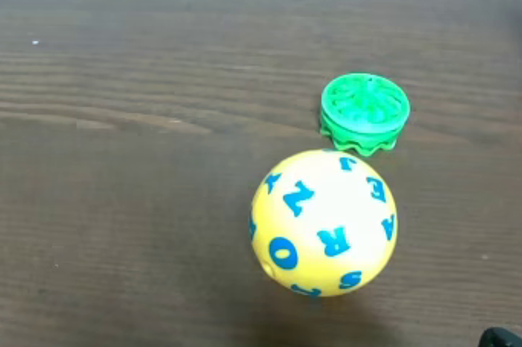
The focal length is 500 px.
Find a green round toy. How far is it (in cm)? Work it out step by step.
Location: (363, 112)
Edges: (321, 101), (405, 125)
Size in the image = √((405 − 321)² + (125 − 101)²) = 87 px
Actual size ≈ 5.0 cm
Distance = focal length × actual size / size in the image = 500 × 5.0 / 87 = 28.7 cm
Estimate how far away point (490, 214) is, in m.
0.27
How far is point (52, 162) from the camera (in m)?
0.30
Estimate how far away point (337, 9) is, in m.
0.41
